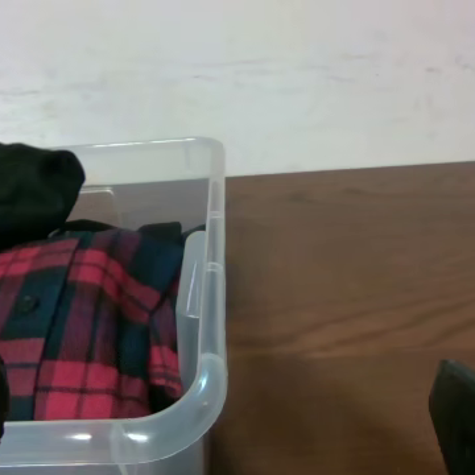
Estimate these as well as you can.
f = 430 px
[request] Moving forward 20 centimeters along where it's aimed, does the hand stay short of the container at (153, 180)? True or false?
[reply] true
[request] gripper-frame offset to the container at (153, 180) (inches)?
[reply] left: 2.2 inches; down: 1.4 inches; forward: 10.8 inches
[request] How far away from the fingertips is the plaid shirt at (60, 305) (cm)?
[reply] around 15.0 centimeters
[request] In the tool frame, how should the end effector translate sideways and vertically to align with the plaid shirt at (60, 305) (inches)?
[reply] left: 3.3 inches; down: 2.1 inches
